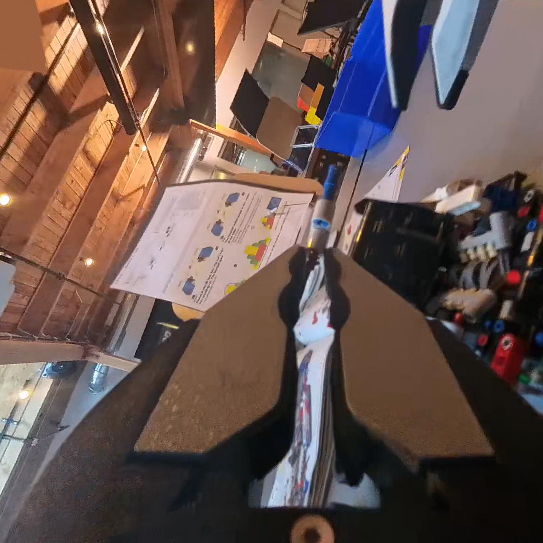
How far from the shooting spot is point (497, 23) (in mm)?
336

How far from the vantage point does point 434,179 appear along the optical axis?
348mm

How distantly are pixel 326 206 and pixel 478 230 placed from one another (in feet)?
0.32

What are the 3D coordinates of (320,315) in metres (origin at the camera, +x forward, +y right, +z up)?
(0.457, 0.067, -0.059)

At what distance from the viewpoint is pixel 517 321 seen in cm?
13.2

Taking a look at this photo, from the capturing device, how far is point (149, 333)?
170.1 cm

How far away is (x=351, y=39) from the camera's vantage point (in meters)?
4.35

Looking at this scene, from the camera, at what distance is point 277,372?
0.08 metres

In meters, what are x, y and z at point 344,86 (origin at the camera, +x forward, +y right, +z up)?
(0.843, 0.176, 0.422)

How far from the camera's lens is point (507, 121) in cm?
25.3

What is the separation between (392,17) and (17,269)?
573.6 centimetres

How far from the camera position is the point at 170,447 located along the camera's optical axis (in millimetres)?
67

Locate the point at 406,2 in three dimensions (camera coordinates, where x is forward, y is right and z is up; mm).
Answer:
(169, 65, 126)

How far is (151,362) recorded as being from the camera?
0.283 ft

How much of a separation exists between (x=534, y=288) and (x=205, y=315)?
126mm
